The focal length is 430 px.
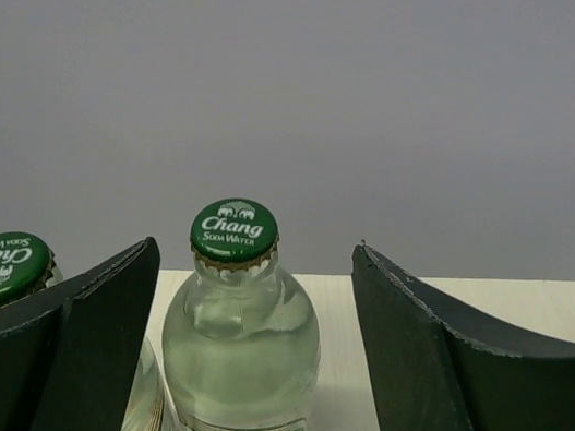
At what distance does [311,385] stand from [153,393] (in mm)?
65

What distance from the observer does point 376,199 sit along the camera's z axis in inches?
16.61

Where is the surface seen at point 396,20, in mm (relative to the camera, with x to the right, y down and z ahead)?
(80, -144, 312)

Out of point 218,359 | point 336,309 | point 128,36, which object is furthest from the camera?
point 128,36

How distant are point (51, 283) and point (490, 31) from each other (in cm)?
32.9

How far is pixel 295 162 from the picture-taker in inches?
15.72

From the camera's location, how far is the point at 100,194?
442mm

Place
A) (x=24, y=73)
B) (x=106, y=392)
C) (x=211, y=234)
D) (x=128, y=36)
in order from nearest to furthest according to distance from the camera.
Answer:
(x=106, y=392) < (x=211, y=234) < (x=128, y=36) < (x=24, y=73)

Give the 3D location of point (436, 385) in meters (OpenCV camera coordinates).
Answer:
(0.026, 0.030, 0.076)

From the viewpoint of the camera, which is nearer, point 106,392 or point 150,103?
point 106,392

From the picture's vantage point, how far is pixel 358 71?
1.111ft

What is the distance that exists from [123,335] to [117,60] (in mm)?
295

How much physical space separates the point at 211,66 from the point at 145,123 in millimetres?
86

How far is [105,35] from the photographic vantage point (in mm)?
332

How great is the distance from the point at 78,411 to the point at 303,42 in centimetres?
30.0

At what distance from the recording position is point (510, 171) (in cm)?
39.0

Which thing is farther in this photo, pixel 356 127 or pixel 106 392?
pixel 356 127

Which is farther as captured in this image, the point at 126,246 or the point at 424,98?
the point at 126,246

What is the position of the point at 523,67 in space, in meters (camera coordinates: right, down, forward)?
(0.180, -0.114, 0.327)

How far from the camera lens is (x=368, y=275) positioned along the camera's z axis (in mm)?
130

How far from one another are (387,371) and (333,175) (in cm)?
30.9

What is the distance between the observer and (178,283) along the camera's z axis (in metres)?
0.325

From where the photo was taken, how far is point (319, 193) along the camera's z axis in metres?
0.422
